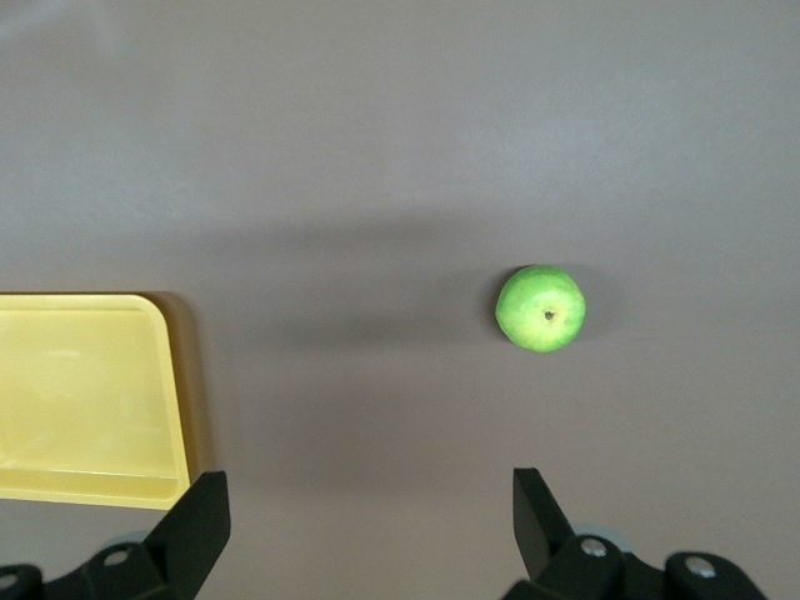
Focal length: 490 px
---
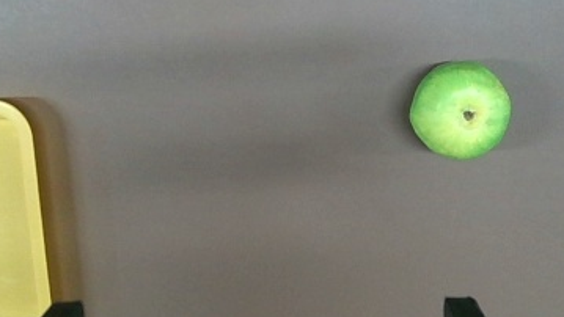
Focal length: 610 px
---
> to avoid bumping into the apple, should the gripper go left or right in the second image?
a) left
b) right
a)
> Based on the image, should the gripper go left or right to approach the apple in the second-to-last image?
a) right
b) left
a)
